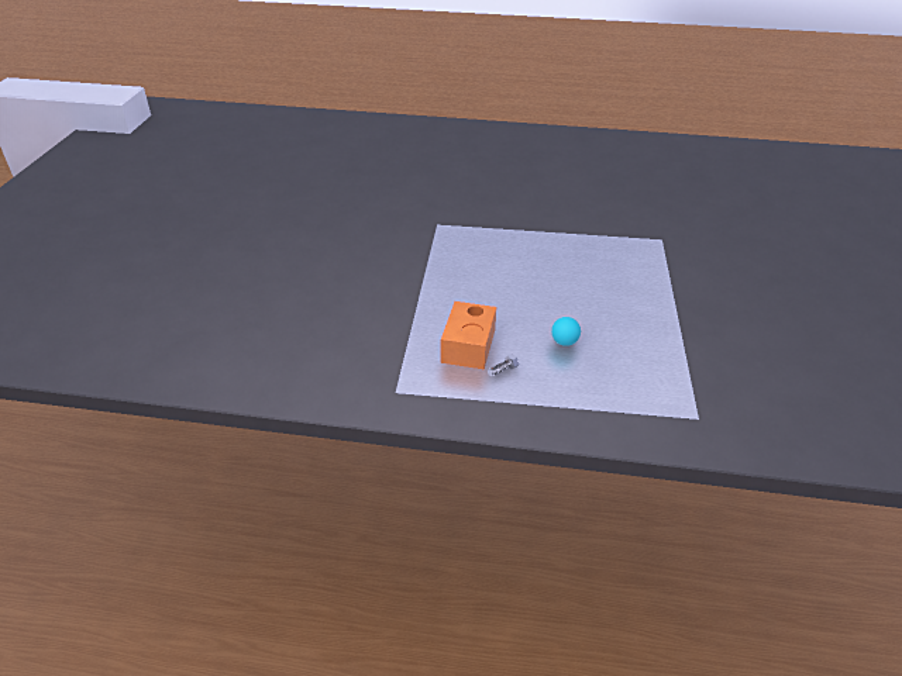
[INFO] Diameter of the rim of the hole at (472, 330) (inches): 1.2
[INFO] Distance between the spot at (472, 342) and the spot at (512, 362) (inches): 2.5
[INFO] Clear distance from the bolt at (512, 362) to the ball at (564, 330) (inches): 2.8
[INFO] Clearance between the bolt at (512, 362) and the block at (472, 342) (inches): 0.4
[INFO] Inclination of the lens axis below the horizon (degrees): 40
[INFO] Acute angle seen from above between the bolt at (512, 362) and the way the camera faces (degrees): 53
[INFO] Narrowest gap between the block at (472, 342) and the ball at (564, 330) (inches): 3.3
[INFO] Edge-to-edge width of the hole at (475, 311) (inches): 0.9
